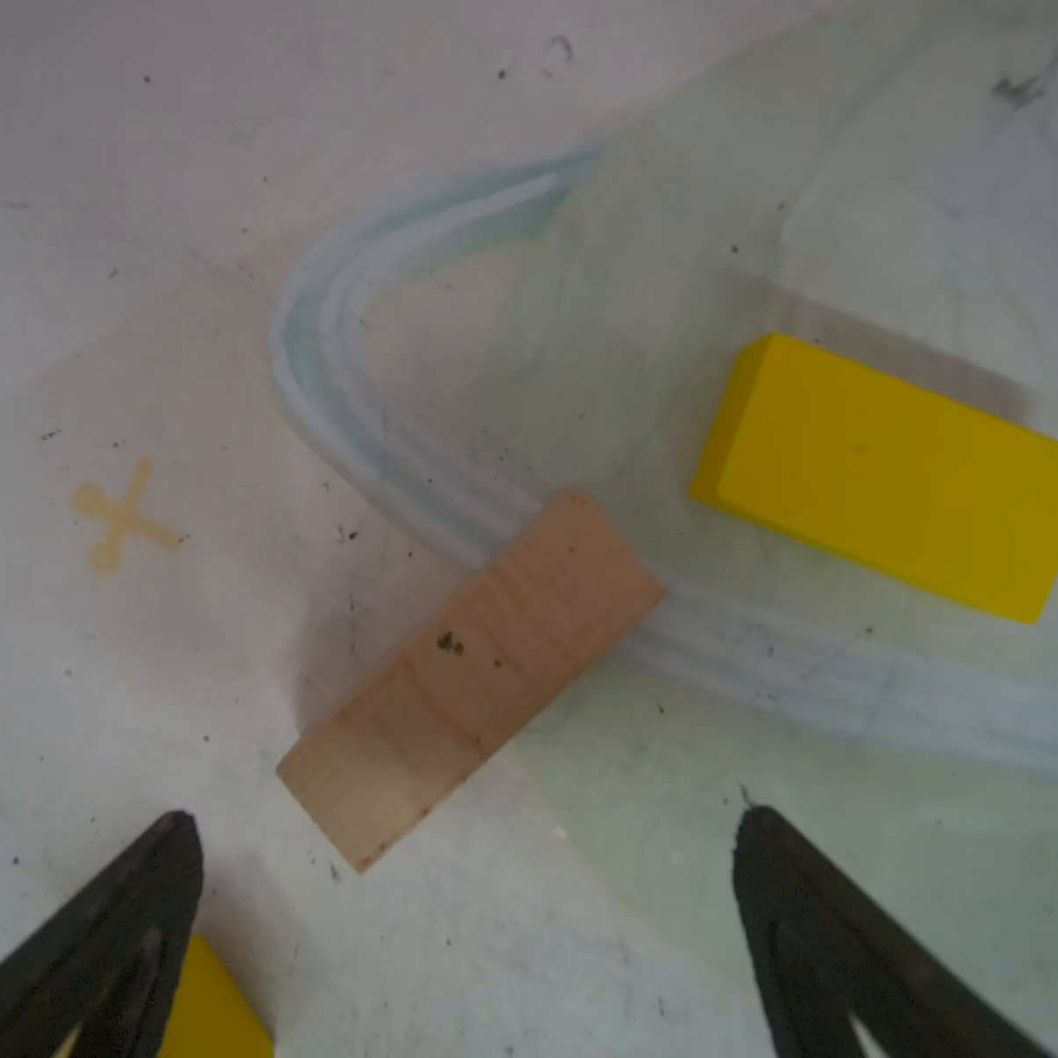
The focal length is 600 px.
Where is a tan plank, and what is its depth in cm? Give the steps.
Pixel: (566, 589)
Edges: (420, 626), (517, 732)
Size in the image = √((517 − 420)² + (732 − 626)²) = 144 px
True size ≈ 2.5 cm
Distance = focal length × true size ÷ size in the image = 600 × 2.5 ÷ 144 = 10.4 cm
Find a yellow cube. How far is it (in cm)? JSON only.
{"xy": [919, 487], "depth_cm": 10.4}
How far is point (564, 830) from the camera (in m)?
0.123
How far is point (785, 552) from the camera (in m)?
0.120
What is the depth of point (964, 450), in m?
0.103
